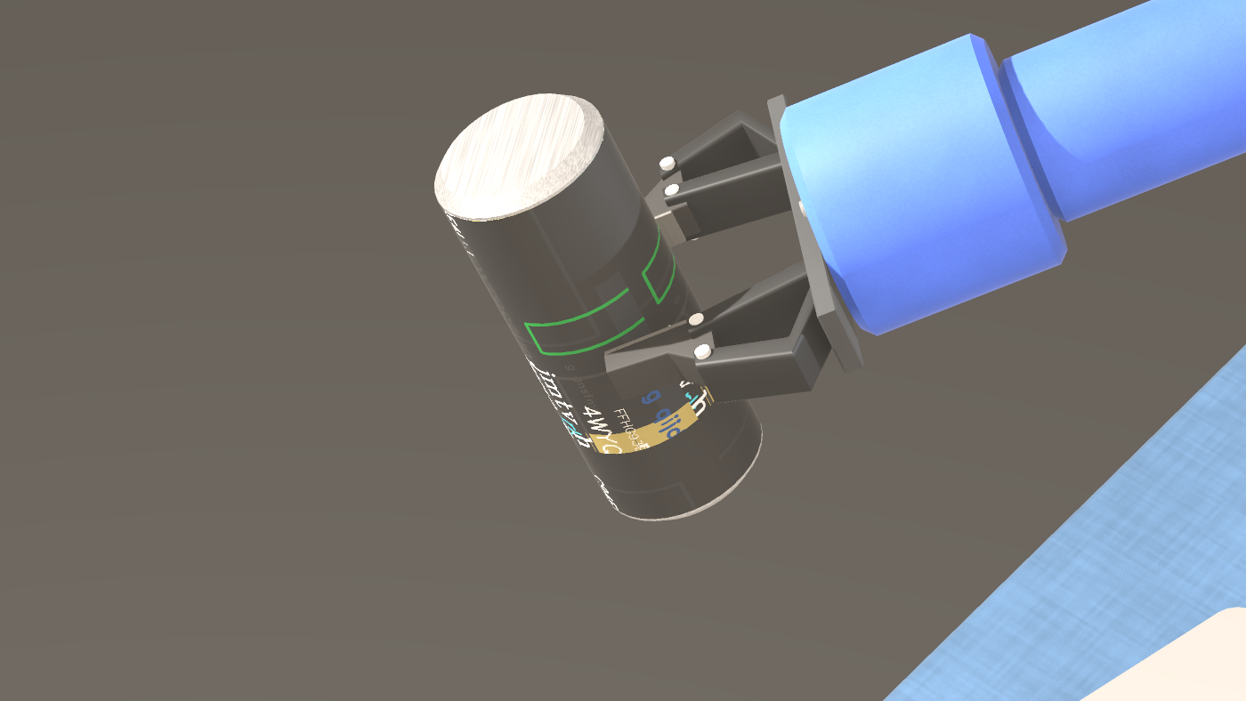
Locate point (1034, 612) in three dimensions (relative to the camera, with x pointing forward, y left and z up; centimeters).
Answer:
(126.9, -14.9, -9.5)

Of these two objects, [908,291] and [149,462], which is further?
[149,462]

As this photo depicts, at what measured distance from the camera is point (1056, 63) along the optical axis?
100.7cm

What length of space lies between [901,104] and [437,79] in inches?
61.76

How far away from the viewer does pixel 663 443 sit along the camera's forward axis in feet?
3.439

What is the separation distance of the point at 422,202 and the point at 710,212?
55.53 inches

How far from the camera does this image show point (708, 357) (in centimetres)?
100.0

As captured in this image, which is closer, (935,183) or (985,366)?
(935,183)

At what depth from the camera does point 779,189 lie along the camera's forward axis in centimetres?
105.9

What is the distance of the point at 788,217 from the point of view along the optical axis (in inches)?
96.24

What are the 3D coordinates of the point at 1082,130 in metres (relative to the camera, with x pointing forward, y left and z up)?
(0.999, -0.131, 0.063)

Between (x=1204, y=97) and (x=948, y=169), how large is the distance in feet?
0.247

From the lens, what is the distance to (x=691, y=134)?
2505 mm

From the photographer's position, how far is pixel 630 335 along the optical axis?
3.361 feet

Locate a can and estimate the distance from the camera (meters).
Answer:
(591, 299), 1.013 meters

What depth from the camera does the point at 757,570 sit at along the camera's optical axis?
222.4 cm
